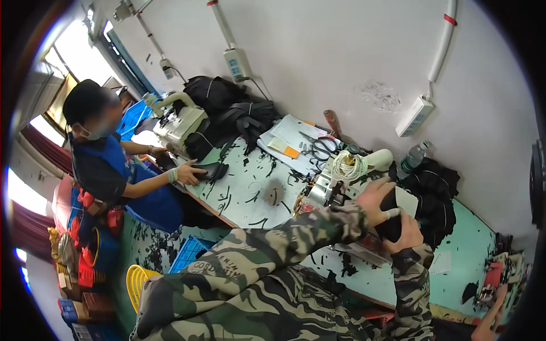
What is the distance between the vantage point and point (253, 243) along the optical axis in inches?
11.37

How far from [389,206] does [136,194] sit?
0.991m

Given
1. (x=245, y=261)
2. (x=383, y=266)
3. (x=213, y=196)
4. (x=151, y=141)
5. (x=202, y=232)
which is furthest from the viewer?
(x=202, y=232)

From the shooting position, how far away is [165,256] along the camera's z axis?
1433mm

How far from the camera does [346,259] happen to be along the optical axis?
533mm

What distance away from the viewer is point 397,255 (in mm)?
289

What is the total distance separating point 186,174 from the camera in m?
0.713

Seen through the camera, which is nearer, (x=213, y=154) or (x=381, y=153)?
(x=381, y=153)

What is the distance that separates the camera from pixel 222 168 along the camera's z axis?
72.5 cm

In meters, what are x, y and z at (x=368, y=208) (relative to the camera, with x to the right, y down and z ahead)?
(0.191, 0.051, 0.331)

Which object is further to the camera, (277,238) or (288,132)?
(288,132)

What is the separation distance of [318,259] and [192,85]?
3.731 feet

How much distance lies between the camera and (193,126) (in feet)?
2.454

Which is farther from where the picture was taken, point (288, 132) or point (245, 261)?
point (288, 132)

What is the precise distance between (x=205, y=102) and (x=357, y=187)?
2.698 feet

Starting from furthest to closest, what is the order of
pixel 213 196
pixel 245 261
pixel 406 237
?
pixel 213 196
pixel 406 237
pixel 245 261

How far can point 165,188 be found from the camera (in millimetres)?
842

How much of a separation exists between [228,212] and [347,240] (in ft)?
1.605

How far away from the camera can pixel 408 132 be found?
0.440 metres

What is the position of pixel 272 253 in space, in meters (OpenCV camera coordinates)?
(-0.009, 0.117, 0.280)

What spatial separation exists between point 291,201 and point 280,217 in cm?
7.3

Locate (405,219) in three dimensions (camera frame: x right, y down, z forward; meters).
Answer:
(0.291, 0.080, 0.315)

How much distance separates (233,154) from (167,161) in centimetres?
39.2
